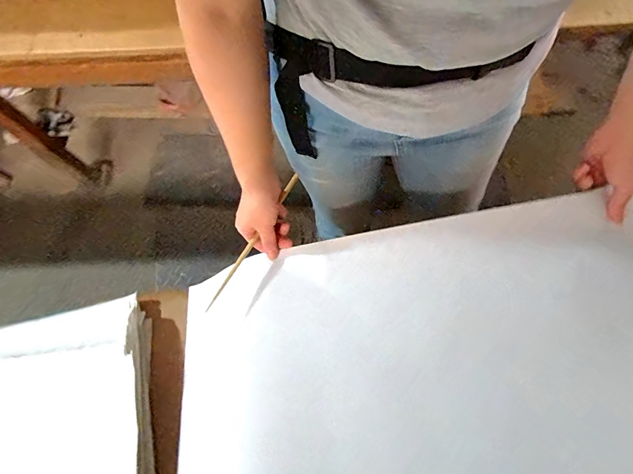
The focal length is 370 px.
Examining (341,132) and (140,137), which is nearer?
(341,132)

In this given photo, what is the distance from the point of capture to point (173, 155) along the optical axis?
131.8 centimetres

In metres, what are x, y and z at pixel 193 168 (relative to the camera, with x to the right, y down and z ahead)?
(-0.440, -0.249, 1.347)

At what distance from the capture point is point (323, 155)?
1.703 ft

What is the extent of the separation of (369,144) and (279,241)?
19.1 centimetres

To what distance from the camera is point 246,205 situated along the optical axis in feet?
1.601

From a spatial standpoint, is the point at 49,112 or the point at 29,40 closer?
the point at 29,40

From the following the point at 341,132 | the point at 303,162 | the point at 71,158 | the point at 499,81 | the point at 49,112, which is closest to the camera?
the point at 499,81

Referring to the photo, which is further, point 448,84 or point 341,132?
point 341,132

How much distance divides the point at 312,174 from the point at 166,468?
49.4cm

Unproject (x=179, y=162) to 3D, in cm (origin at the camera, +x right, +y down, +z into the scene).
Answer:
(-48.5, -26.7, 132.8)

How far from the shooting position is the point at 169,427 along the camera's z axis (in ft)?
1.934

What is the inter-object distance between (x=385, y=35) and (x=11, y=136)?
1.188 m

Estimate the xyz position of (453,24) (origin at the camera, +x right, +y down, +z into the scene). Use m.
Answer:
(0.105, -0.162, 0.276)

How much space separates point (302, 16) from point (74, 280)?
1252mm

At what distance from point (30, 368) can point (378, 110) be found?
628 mm

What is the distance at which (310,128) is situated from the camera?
487 millimetres

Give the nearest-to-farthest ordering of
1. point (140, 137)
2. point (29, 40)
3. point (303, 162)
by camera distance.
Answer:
point (303, 162) < point (29, 40) < point (140, 137)

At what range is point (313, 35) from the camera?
0.355 m

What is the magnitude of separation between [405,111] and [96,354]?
575 millimetres

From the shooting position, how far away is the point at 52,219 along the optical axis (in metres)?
1.268

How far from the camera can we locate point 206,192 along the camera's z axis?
1.375m

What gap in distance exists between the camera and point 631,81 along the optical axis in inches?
15.66
